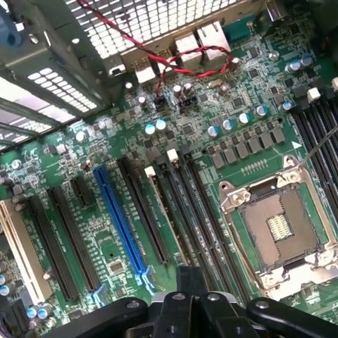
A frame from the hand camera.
the empty processor socket at column 280, row 229 - width: 4.9 cm
